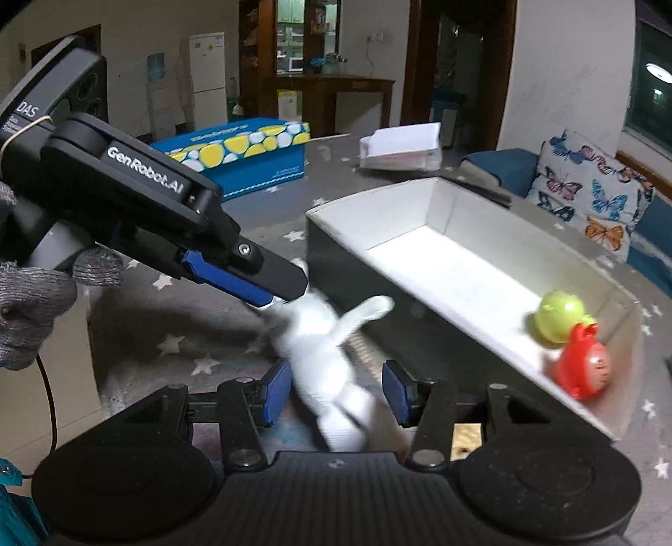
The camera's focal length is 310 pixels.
Input: How far does the camera sit from pixel x=359, y=228?
Output: 12.1 inches
Input: Find a red toy. Give the pixel, then the depth in inches.
Output: x=584, y=370, 6.7 inches
Input: Point to a green toy, then give the depth in inches.
Output: x=561, y=315, 8.6 inches
Input: What's farther from the viewpoint: pixel x=444, y=295 or the white paper box @ x=402, y=147?
Output: the white paper box @ x=402, y=147
Input: Give the pixel coordinates of the blue-and-yellow carton.
Output: x=239, y=155
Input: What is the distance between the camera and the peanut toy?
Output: not in this picture
